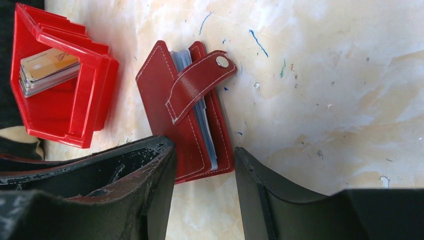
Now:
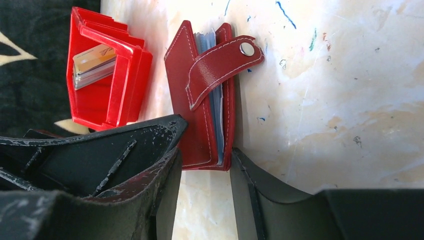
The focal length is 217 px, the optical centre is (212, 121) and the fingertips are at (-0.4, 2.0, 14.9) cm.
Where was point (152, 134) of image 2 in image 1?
[140, 158]
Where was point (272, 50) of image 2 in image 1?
[247, 73]
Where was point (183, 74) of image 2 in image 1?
[162, 90]
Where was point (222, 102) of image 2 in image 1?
[205, 113]
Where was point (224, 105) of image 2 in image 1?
[209, 115]
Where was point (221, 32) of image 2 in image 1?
[194, 49]
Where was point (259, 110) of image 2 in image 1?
[237, 125]
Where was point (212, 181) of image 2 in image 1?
[192, 190]
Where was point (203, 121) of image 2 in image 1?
[189, 131]
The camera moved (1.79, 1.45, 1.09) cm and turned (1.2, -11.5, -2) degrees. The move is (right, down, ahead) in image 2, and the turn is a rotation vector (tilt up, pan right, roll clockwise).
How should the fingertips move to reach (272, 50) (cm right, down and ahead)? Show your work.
In image 1: (247, 73)
Lens distortion: small
With the camera's turn undone = (247, 73) rotated by (-1.2, 11.5, 2) degrees = (295, 77)
Parallax in y = 77 - 50 = 27 px
Pixels from centre = 77 - 121 = -44 px
Depth = (focal length · move down - pixels from centre · move ahead) / parallax = (217 · 1.45 - (-44) · 1.09) / 27 = (314.65 - (-47.96)) / 27 = 362.61 / 27 = 13.4 cm
Right of the camera = (x - centre x) · depth / focal length = (272 - 212) · 13.4 / 217 = 3.7 cm
Down from the camera = (y - centre y) · depth / focal length = (50 - 121) · 13.4 / 217 = -4.4 cm
From the fingertips = (right, down, depth) - fingertips = (3.7, -4.4, 13.4) - (-0.4, 2.0, 14.9) = (4.1, -6.4, -1.5) cm
Between the fingers? no
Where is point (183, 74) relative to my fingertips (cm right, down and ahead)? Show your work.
In image 1: (162, 90)
Lens distortion: small
With the camera's turn undone = (162, 90) rotated by (-1.2, 11.5, 2) degrees = (207, 94)
Parallax in x = 207 - 183 = 24 px
Pixels from centre = 207 - 212 = -5 px
Depth = (focal length · move right - pixels from centre · move ahead) / parallax = (217 · 1.79 - (-5) · 1.09) / 24 = (388.43 - (-5.45)) / 24 = 393.88 / 24 = 16.4 cm
Right of the camera = (x - centre x) · depth / focal length = (183 - 212) · 16.4 / 217 = -2.2 cm
Down from the camera = (y - centre y) · depth / focal length = (74 - 121) · 16.4 / 217 = -3.6 cm
From the fingertips = (right, down, depth) - fingertips = (-2.2, -3.6, 16.4) - (-0.4, 2.0, 14.9) = (-1.8, -5.6, 1.5) cm
Between the fingers? no
